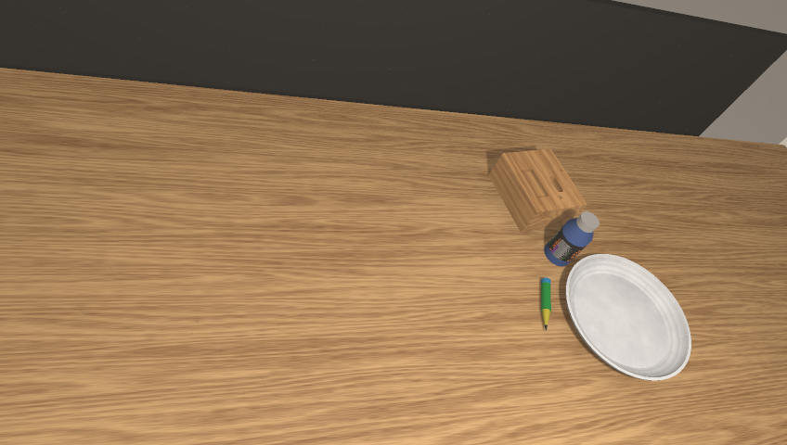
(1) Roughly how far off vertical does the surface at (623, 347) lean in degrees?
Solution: 90°
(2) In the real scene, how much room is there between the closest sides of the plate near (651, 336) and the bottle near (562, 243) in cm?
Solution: 0.8cm
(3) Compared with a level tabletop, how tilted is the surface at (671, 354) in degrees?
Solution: 32°
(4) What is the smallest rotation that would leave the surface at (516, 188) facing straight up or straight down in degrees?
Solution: 89°
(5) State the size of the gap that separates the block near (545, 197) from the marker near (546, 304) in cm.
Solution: 9.0cm
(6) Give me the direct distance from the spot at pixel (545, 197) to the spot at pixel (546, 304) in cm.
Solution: 17.6cm
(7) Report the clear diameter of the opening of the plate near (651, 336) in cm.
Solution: 20.1cm
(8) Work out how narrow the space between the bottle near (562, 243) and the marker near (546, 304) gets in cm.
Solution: 4.3cm
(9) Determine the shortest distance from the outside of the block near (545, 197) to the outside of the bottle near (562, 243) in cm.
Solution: 2.7cm
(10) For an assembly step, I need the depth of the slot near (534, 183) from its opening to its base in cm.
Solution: 0.7cm
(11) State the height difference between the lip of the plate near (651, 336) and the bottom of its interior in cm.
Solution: 1.9cm
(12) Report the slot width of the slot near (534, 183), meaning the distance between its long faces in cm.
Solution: 2.5cm
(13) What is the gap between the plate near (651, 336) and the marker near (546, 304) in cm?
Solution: 2.1cm
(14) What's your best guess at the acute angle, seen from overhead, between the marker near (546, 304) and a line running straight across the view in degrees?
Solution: 80°
